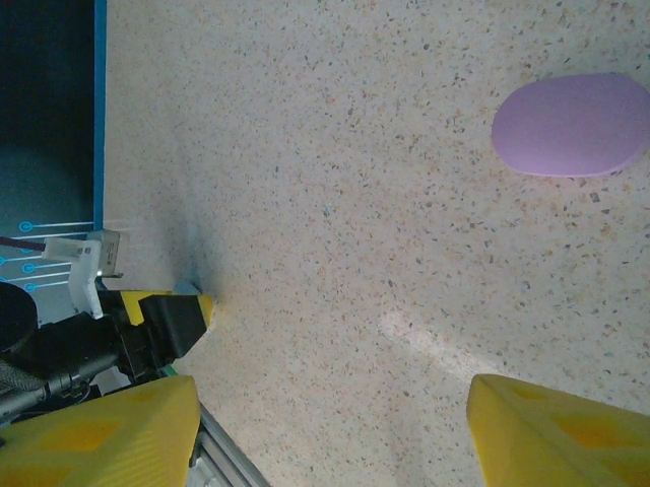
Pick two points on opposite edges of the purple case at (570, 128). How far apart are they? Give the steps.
Actual size ~ 4.1 cm
Edges: (568, 75), (573, 176)
Apparent size = sqrt((573 - 568)**2 + (176 - 75)**2) = 101 px
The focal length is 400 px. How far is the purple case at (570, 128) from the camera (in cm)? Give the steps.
Distance from the camera = focal length * actual size / apparent size = 400 * 4.1 / 101 = 16.2 cm
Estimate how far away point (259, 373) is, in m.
0.375
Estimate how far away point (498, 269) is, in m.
0.212
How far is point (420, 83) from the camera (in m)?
0.230
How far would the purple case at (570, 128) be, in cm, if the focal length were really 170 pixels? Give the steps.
Distance from the camera = focal length * actual size / apparent size = 170 * 4.1 / 101 = 6.9 cm
